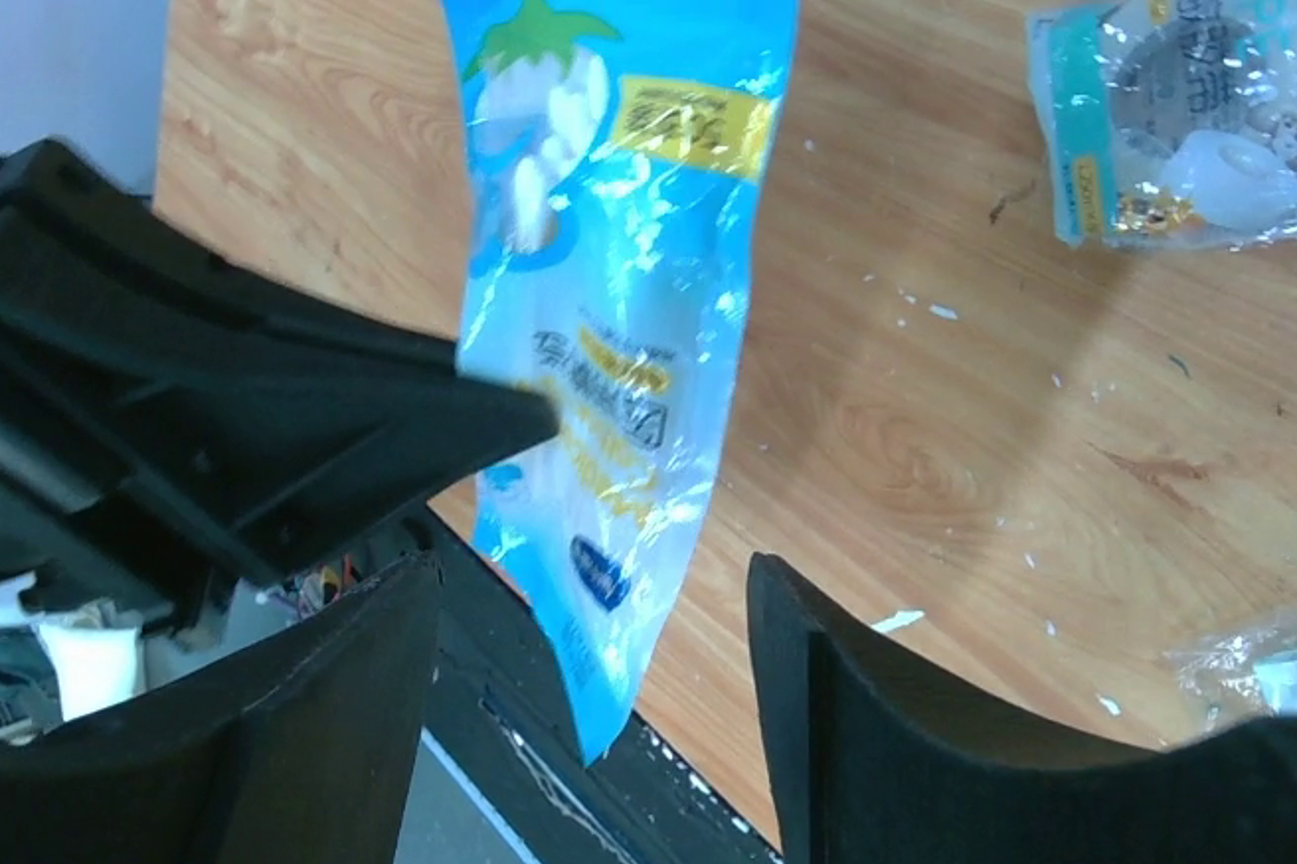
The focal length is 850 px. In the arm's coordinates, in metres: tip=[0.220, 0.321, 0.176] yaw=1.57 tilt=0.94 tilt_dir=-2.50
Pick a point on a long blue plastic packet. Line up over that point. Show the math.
Long blue plastic packet: at (623, 86)
Going straight down, the gripper lands at: (926, 460)
Gap right in the picture ≈ -0.006 m
Gap up in the picture ≈ 0.085 m
Picture right, in the arm's axes = (cos(yaw), sin(yaw)) = (cos(1.57), sin(1.57)) = (0.001, 1.000)
Picture up, in the arm's axes = (-sin(yaw), cos(yaw)) = (-1.000, 0.001)
Move = gap right × picture right + gap up × picture up = -0.006 × (0.001, 1.000) + 0.085 × (-1.000, 0.001) = (-0.085, -0.006) m
Target = tip + move = (0.220, 0.321) + (-0.085, -0.006) = (0.135, 0.315) m
Length of the move = √((-0.085)² + (-0.006)²) = 0.085 m
Already lined up (within 0.02 m)? 0.085 ≥ 0.02, so no
